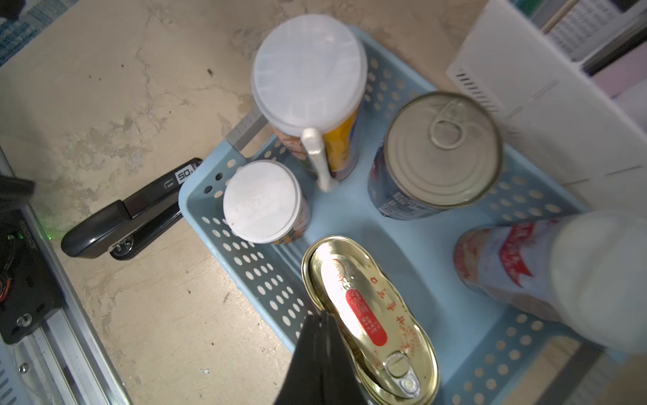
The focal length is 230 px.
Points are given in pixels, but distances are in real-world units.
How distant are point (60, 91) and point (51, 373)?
0.34 meters

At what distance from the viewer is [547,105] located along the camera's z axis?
19.9cm

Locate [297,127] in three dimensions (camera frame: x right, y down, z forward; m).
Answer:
(-0.013, -0.038, 0.126)

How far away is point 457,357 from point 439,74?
11.52 inches

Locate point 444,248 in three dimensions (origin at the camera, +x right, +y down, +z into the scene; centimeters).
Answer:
(13.3, 4.8, 24.3)

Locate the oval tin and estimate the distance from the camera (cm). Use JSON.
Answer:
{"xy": [370, 316], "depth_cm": 19.4}

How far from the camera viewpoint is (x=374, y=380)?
0.601 ft

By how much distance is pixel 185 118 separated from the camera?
30.1cm

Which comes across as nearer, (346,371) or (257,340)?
(346,371)

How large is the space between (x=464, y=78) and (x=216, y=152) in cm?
27.7

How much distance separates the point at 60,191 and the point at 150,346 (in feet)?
0.75

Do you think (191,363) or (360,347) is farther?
(191,363)

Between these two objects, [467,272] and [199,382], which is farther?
[199,382]

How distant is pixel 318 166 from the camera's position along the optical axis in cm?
17.5

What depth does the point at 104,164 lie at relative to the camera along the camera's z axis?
0.30 meters

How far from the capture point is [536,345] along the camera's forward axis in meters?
0.18

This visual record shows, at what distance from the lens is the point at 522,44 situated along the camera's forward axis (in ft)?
0.63

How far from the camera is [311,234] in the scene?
0.26 m
